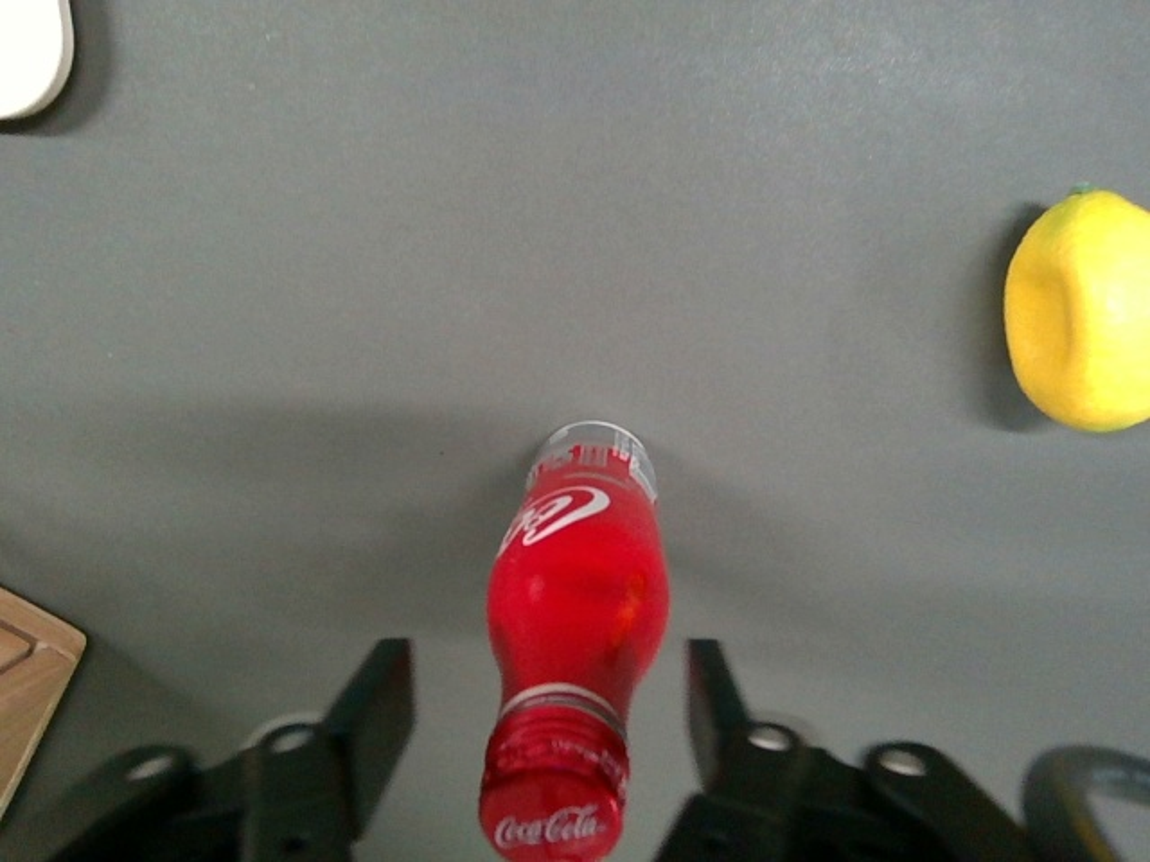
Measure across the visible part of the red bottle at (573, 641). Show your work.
Physical size ≈ 4.2 cm
Opposite edges: (491, 639), (658, 645)
Apparent size = √((658 - 491)² + (645 - 639)²) = 167 px
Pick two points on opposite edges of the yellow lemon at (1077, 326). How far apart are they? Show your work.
Physical size ≈ 8.5 cm
Opposite edges: (1077, 189), (1077, 428)
Apparent size = 428 - 189 = 239 px
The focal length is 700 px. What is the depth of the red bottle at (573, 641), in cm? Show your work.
Distance from the camera = focal length × physical size / apparent size = 700 × 4.2 / 167 = 17.6 cm
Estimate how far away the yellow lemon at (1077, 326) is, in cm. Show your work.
Distance from the camera = focal length × physical size / apparent size = 700 × 8.5 / 239 = 24.9 cm
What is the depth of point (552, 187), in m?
0.27
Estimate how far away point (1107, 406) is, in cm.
23.8
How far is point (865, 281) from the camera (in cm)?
27.2
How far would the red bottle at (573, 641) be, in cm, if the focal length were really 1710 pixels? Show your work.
Distance from the camera = focal length × physical size / apparent size = 1710 × 4.2 / 167 = 43.0 cm
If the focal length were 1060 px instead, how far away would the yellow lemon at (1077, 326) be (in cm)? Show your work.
Distance from the camera = focal length × physical size / apparent size = 1060 × 8.5 / 239 = 37.7 cm
